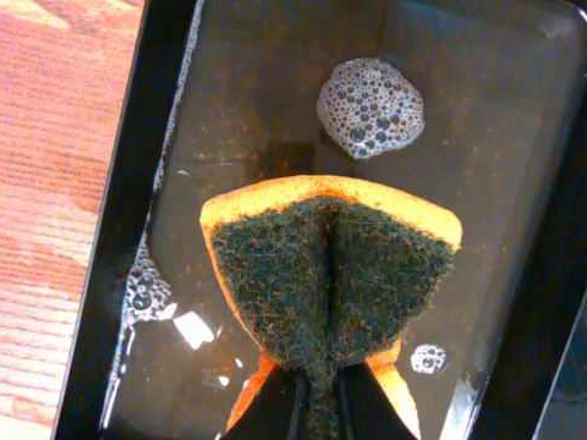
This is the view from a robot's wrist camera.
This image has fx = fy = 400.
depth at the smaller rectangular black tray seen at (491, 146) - 17.9 cm
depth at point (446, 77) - 17.4 cm
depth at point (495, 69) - 17.4 cm
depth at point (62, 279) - 18.3 cm
